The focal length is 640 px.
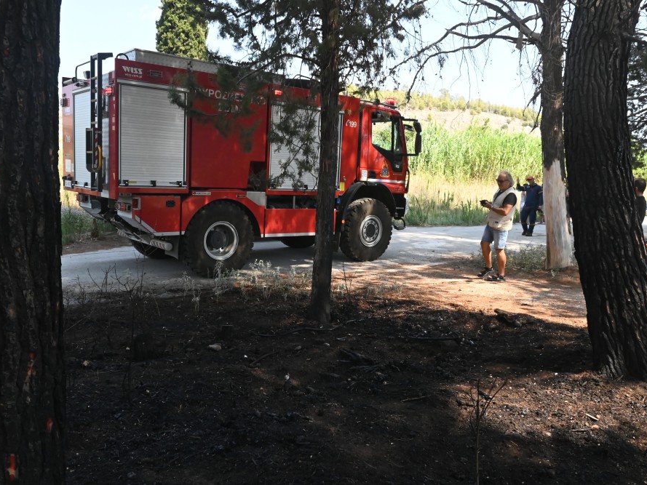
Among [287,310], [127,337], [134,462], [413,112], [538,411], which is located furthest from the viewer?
[413,112]

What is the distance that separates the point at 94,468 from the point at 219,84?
4661mm

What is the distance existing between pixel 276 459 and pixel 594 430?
2006 mm

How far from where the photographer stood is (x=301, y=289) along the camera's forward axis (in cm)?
785

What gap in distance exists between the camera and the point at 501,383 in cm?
463

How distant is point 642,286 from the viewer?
4618 millimetres

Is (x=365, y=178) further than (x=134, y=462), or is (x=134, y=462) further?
(x=365, y=178)

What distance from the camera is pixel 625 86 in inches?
186

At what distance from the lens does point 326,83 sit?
620 cm

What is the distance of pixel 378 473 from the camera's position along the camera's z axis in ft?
10.5

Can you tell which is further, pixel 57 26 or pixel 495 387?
pixel 495 387

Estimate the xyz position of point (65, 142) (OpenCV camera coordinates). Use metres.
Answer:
(-4.17, -1.62, 10.41)

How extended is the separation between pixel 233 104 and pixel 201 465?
16.5 feet

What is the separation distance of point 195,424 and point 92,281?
571 cm

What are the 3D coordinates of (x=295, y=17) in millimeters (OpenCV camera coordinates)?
(-268, -2183, 6237)

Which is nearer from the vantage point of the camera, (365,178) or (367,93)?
(367,93)

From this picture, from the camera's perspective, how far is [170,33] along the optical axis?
17.7 metres

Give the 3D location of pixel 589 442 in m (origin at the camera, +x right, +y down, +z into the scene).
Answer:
(1.56, 1.17, 3.78)

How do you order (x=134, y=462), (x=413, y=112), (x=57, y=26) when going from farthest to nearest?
(x=413, y=112), (x=134, y=462), (x=57, y=26)

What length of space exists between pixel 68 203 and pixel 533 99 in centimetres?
1048

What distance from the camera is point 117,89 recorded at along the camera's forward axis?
28.1 ft

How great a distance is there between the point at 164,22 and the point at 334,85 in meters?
13.3

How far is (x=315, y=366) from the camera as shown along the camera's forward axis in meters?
4.88
